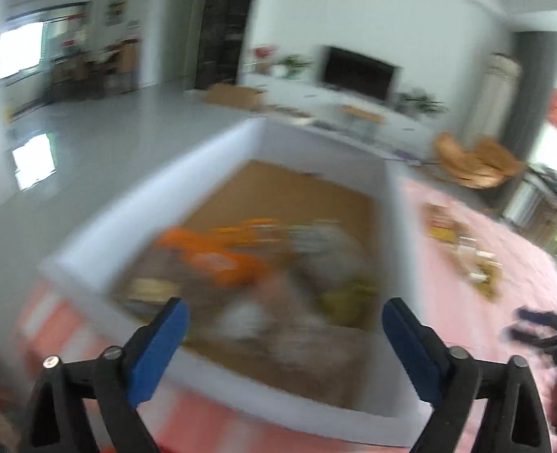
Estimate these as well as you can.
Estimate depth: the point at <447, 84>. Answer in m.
2.07 m.

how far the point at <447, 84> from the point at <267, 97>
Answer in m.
2.22 m.

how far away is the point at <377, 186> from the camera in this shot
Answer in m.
0.46 m.

